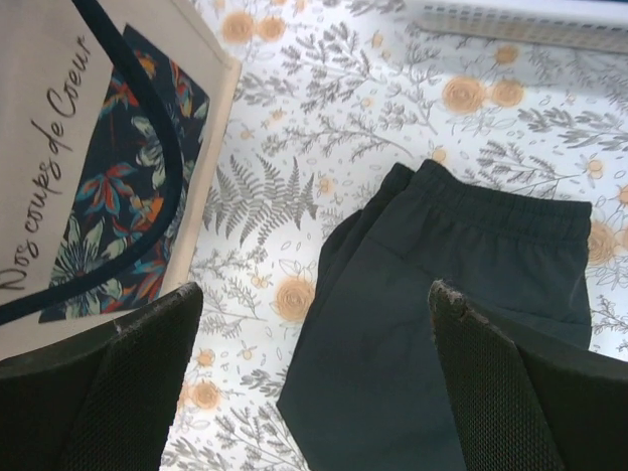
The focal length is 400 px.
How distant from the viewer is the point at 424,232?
34.9 cm

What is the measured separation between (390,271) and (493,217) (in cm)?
9.9

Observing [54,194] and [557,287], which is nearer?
[54,194]

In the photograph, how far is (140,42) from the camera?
0.299 metres

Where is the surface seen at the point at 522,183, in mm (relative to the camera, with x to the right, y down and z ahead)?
(196, -49, 367)

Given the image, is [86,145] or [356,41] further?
[356,41]

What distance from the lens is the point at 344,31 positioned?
0.422 meters

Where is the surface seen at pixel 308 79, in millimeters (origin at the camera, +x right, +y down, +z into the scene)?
(-6, -168, 425)

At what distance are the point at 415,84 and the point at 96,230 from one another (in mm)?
321

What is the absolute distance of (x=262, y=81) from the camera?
437 mm

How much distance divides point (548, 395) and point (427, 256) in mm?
285

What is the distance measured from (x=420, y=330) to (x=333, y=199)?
0.154 m

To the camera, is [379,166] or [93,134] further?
[379,166]

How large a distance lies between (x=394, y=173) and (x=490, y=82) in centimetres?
13.3

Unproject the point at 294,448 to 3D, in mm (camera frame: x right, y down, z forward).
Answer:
(-20, 212, 389)

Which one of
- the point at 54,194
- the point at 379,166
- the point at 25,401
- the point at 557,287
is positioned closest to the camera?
the point at 25,401

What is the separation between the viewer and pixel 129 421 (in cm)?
9.2

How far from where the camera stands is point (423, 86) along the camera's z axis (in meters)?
0.397

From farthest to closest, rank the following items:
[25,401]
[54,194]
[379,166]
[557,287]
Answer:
[379,166]
[557,287]
[54,194]
[25,401]

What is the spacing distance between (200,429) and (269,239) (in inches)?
8.37

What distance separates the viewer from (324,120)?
0.416 metres

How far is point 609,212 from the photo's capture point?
349 millimetres

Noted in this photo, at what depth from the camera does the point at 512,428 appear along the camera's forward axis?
0.084m
